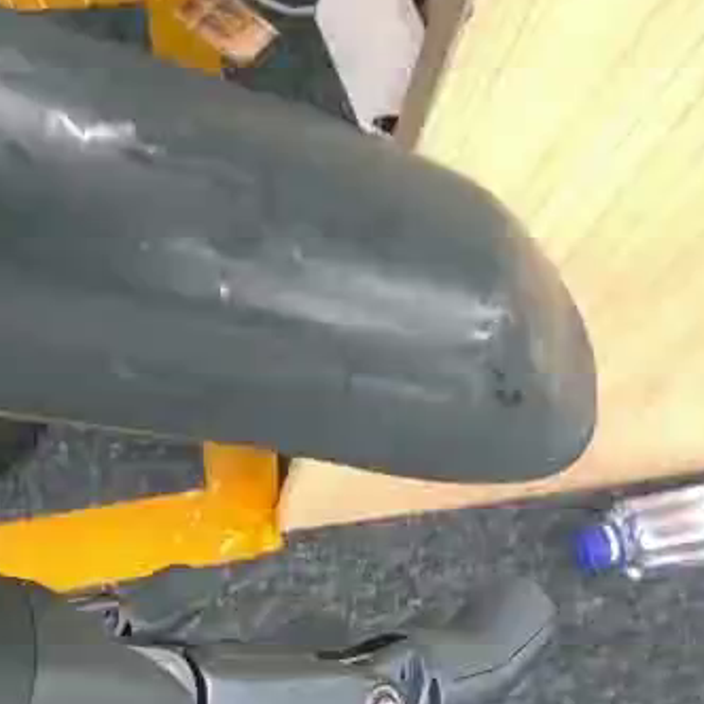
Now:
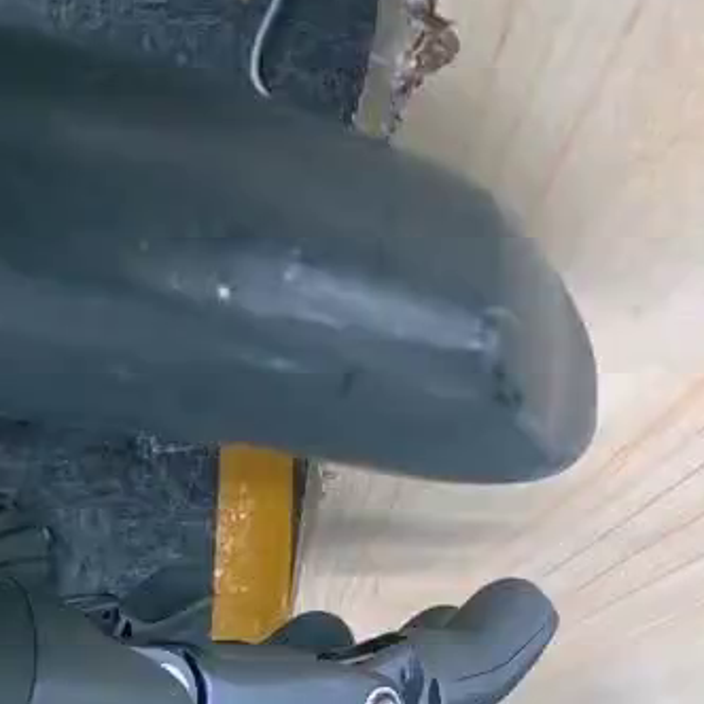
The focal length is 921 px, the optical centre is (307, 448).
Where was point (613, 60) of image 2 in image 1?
out of view
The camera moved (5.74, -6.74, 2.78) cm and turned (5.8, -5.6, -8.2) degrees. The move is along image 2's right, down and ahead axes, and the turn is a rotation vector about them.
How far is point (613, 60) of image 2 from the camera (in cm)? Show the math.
Same point in image 1: out of view, so can't triangulate
Estimated depth ≈ 6.3 cm
